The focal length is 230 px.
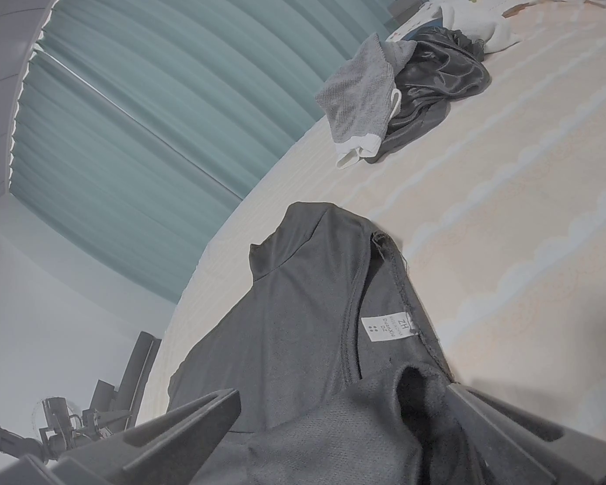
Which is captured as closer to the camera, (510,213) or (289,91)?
(510,213)

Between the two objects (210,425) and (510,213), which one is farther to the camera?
(510,213)

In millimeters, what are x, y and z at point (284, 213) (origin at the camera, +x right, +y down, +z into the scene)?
(-41, -64, 510)

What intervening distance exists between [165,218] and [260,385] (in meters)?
2.064

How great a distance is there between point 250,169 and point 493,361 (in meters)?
1.750

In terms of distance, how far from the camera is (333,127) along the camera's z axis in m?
0.410

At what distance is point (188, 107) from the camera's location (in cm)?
140.6

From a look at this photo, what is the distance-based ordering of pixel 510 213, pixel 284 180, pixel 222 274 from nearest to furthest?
pixel 510 213
pixel 222 274
pixel 284 180

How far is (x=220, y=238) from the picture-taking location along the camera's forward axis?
1255 mm

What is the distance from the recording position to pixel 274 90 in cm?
136.0

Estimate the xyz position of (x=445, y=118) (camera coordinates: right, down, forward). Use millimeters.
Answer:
(178, -169, 246)

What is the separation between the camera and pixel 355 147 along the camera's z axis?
329mm

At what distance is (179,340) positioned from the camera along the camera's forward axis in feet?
2.297

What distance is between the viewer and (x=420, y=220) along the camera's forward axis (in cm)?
18.0

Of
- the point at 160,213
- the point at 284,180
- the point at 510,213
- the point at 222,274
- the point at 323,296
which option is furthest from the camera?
the point at 160,213

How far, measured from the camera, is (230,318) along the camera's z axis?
387 millimetres

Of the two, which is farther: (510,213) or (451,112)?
(451,112)

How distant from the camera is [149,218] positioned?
73.44 inches

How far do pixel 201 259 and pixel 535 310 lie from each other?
1.620 metres

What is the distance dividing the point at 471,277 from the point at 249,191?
175.5 centimetres

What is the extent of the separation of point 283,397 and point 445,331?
0.472 feet

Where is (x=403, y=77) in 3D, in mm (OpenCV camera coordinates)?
(146, -265, 298)

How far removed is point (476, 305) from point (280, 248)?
301mm
